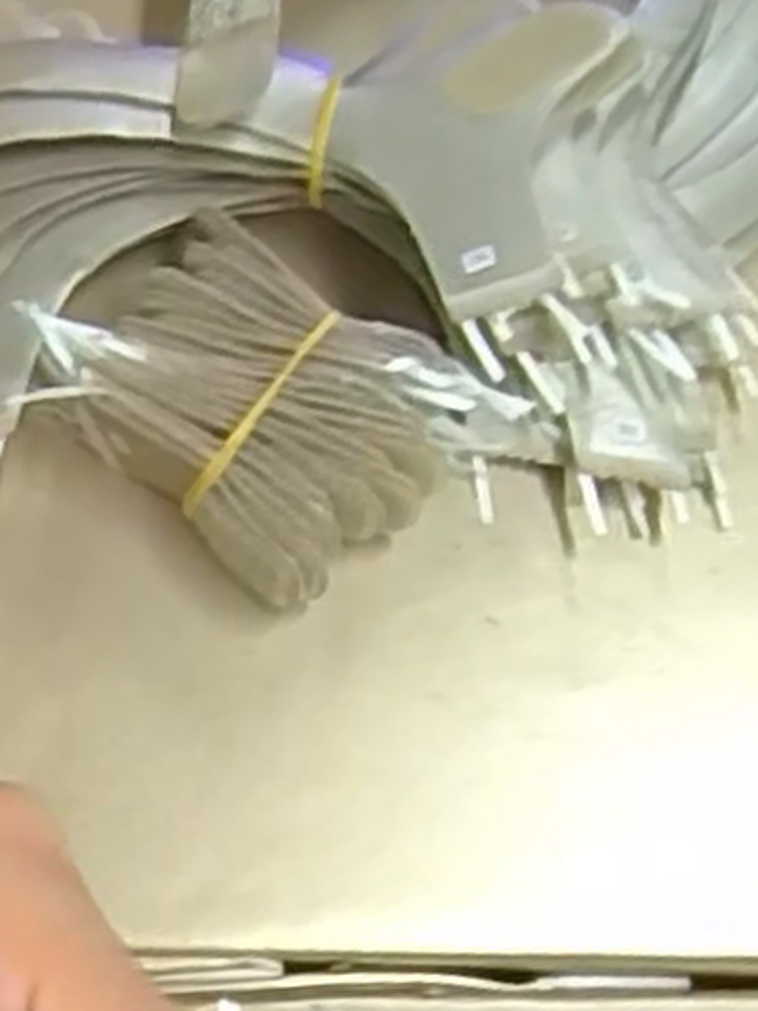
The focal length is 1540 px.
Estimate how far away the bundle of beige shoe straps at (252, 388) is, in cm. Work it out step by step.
Opposite edges: (130, 281), (399, 532)
Real span ~ 8.9 cm
Span in the image = sqrt((399 - 130)**2 + (532 - 281)**2) = 368 px
Distance from the camera = focal length * real span / span in the image = 1540 * 8.9 / 368 = 37.2 cm
